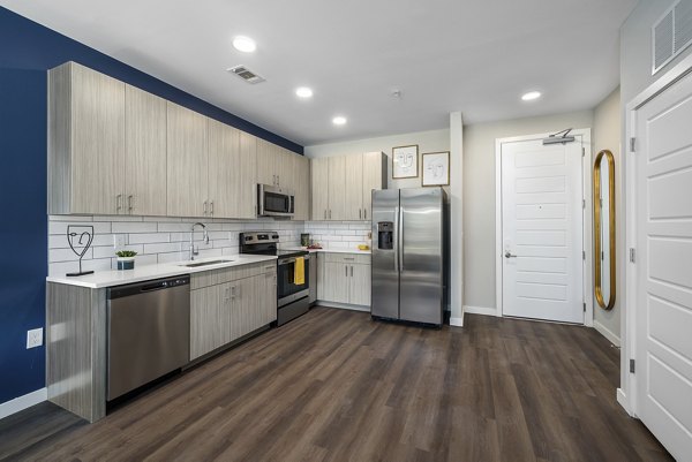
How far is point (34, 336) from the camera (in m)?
2.105
